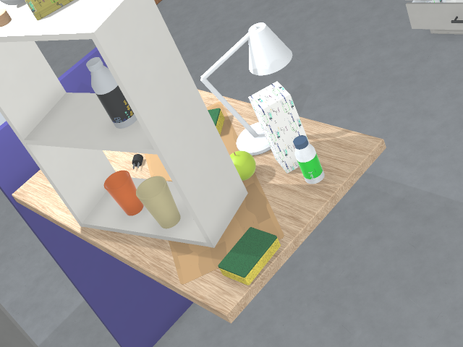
Which is the more distant of point <370, 255> and the cup at <159, 201>? Reply in plain English.
Point <370, 255>, it's more distant.
Which is the more distant of point <200, 32> and the sponge at <249, 255>? Reply in plain English.
Point <200, 32>, it's more distant.
please estimate depth for the bottle at <308, 160>
[feet] Reply in plain English.
Roughly 5.3ft from the viewpoint.
Along the viewing direction, how far away is point <275, 134>, in feet? Reply in plain English.
Looks like 5.4ft.
is the box at <278, 123> closer than 9ft to the camera
yes
How far is point <77, 135> from where the picture was taken, in feet? Reply in plain English.
About 5.3ft.
